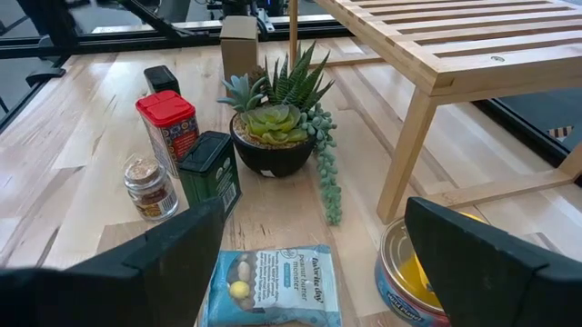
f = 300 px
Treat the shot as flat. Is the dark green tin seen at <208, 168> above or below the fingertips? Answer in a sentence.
The dark green tin seen at <208, 168> appears above the fingertips in the shot.
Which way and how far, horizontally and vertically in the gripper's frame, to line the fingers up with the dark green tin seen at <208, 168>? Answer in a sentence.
Aligning the claw with the dark green tin seen at <208, 168> in the gripper frame takes 8.0cm left and 3.7cm down.
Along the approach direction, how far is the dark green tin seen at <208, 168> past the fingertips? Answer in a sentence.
Along the gripper's pointing direction, the dark green tin seen at <208, 168> lies ahead of the fingertips by 13.9cm.
